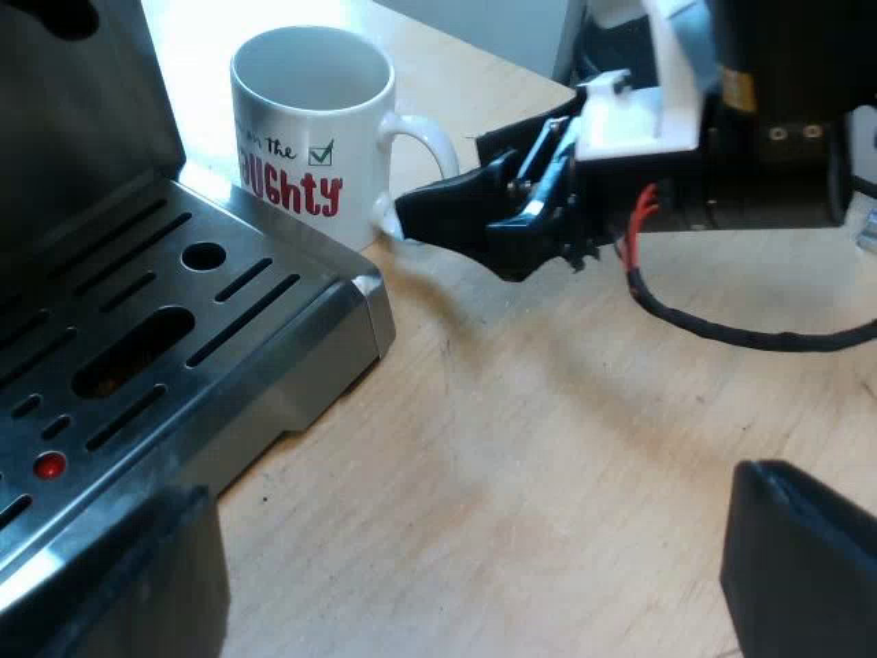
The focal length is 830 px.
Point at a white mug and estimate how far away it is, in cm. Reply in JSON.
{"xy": [318, 122], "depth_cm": 38.7}
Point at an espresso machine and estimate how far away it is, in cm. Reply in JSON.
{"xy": [184, 325], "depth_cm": 34.7}
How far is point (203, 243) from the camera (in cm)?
37.2
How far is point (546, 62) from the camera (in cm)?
125.5
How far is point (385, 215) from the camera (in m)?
0.451
